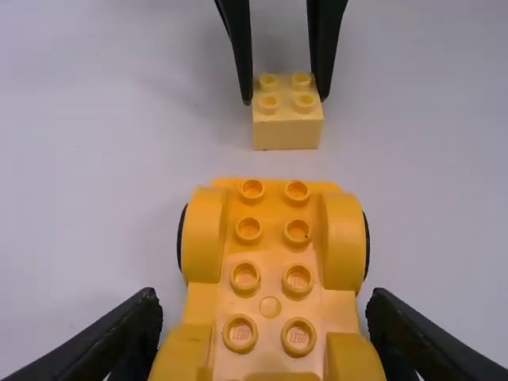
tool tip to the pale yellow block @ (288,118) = 8.0cm
